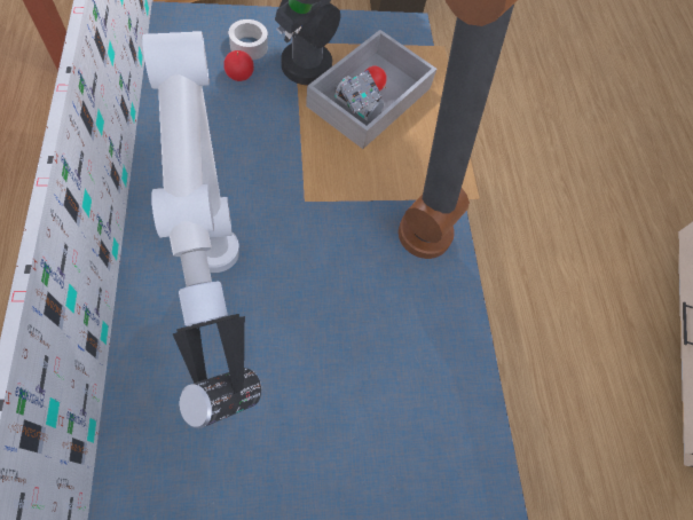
> farther from camera: the point at (278, 418) or the box seen at (360, 92)?
The box seen at (360, 92).
> How far apart are the can seen at (218, 399) and the box seen at (360, 92) in real space, point to point?
Roughly 0.868 metres.
> Could you estimate how much farther the point at (325, 50) is from the camera than the point at (283, 302)?
Roughly 0.294 metres.
> I'm trying to figure out if the point at (463, 512) or the can seen at (218, 399) is closer to the camera. Which?
The can seen at (218, 399).
> Please compute the straight-line distance between the point at (388, 80) and the point at (278, 418).
Roughly 0.958 metres.
